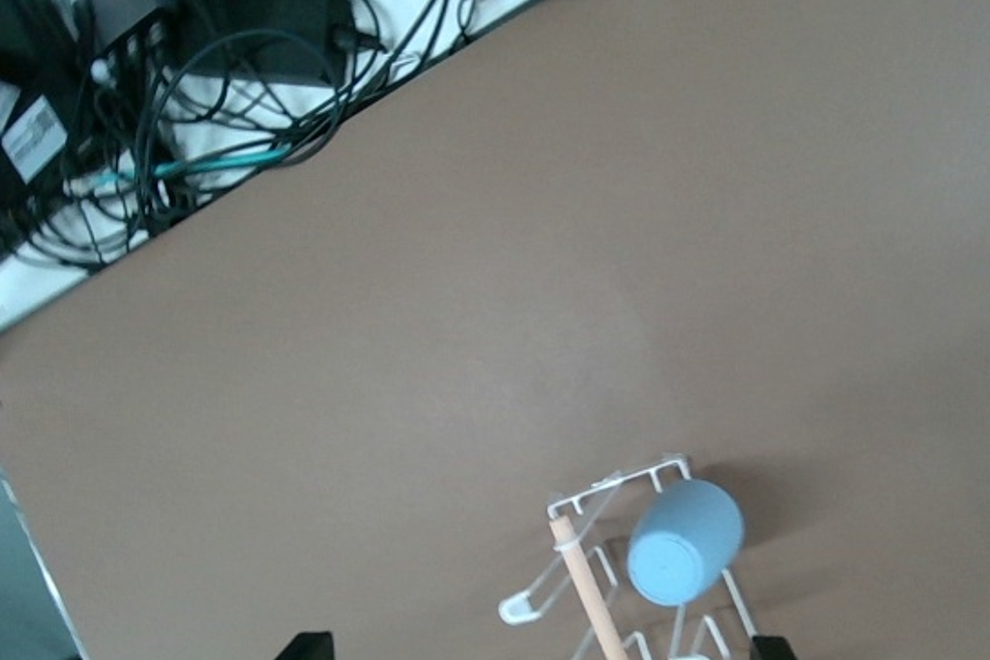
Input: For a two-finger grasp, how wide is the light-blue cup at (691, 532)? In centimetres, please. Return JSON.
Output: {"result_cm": 6}
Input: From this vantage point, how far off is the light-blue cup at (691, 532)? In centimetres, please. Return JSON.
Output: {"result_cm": 48}
